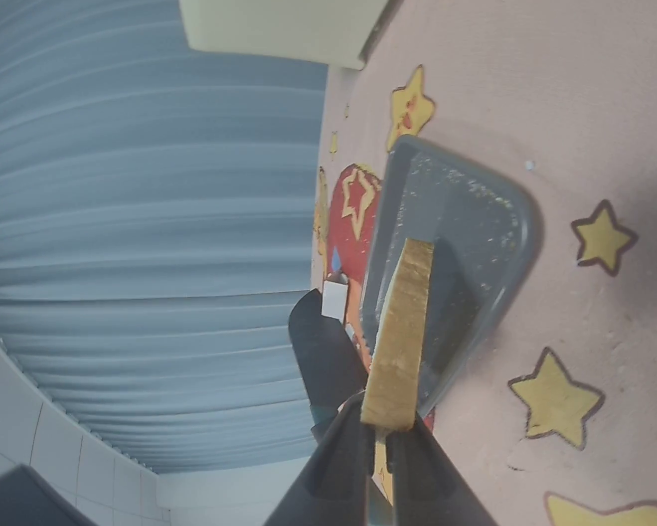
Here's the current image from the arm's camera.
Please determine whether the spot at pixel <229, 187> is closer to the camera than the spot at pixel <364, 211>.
nope
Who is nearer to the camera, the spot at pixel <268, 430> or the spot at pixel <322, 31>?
the spot at pixel <322, 31>
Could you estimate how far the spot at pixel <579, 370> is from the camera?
5.2 cm
